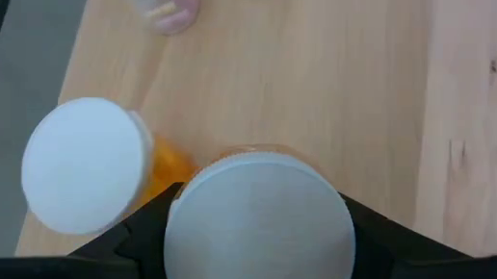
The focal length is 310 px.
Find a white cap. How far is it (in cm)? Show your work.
Position in the image: (260, 236)
Edges: (166, 232), (353, 232)
Size in the image = 353 − 166 = 187 px
True size ≈ 4.3 cm
Depth = focal length × true size / size in the image = 310 × 4.3 / 187 = 7.1 cm
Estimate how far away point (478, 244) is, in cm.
24.7
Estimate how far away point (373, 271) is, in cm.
6.4
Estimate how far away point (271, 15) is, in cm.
16.7
